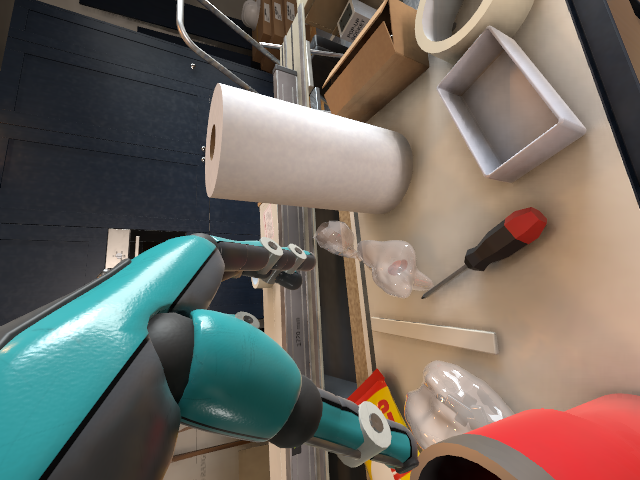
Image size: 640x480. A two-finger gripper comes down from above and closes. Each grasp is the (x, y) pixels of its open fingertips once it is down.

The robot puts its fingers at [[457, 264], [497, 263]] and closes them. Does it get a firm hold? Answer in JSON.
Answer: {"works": false, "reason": "finger_hits_object"}

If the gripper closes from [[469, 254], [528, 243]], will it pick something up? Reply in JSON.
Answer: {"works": false, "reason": "finger_hits_object"}

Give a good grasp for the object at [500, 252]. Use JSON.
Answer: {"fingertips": [[465, 246], [488, 282]]}

